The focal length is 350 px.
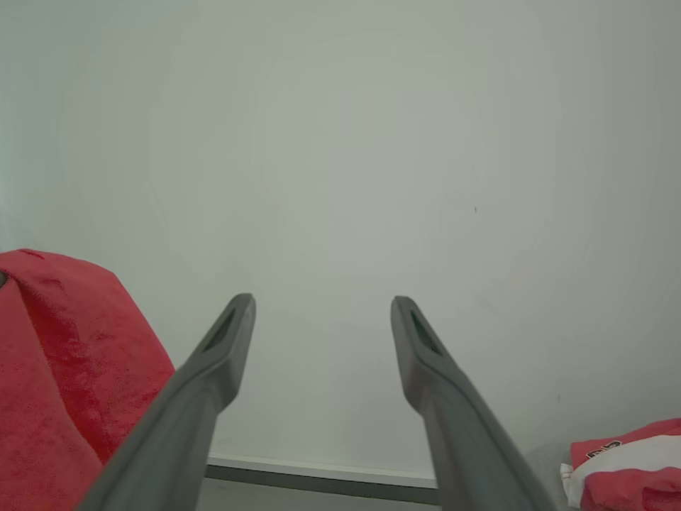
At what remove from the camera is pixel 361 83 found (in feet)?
1.896

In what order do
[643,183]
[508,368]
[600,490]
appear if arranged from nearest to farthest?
[600,490]
[643,183]
[508,368]

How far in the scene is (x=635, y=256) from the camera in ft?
1.799

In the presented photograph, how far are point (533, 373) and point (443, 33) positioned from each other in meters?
0.578

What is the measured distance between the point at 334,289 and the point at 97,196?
1.731 feet

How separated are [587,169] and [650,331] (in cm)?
28.8

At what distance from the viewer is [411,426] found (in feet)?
2.183

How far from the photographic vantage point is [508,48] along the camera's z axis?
0.534m

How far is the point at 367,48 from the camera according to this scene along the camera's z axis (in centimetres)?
56.8

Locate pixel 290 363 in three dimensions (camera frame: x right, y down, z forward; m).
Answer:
(-0.103, 0.219, 0.689)

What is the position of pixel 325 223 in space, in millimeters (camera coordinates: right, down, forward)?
(-29, -57, 628)

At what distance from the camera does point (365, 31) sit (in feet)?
1.847

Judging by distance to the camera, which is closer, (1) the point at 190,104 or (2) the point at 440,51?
(2) the point at 440,51

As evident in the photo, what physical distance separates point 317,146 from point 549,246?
416 millimetres

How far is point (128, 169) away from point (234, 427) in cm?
58.7

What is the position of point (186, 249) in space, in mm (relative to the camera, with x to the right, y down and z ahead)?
(-310, -12, 686)

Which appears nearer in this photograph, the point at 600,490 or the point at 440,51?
the point at 600,490

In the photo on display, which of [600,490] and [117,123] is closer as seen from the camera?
[600,490]

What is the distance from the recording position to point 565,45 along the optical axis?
52.0 cm

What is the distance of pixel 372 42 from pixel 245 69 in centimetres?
21.5

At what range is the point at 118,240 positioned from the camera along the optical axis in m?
0.711

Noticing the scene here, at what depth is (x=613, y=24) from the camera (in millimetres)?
504

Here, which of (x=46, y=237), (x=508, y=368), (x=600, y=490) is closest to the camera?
(x=600, y=490)
